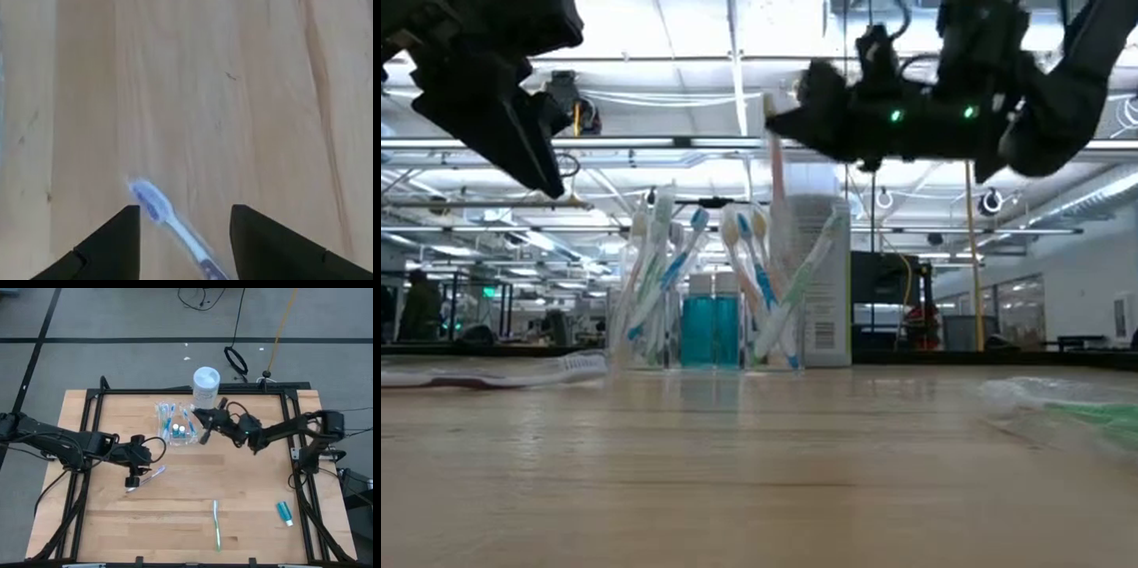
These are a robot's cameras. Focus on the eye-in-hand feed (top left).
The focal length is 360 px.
the purple brush at (x=182, y=242) depth: 234 mm
